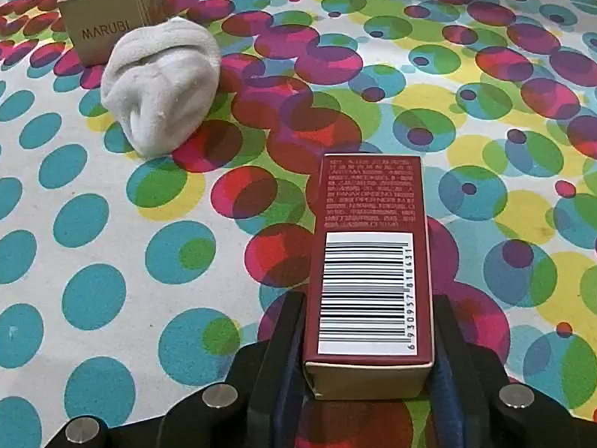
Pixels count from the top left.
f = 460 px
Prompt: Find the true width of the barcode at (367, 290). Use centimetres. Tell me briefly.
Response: Edge to edge, the barcode at (367, 290) spans 2.1 centimetres.

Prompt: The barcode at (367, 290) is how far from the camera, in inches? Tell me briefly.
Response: The z-distance from the camera to the barcode at (367, 290) is 4.1 inches.

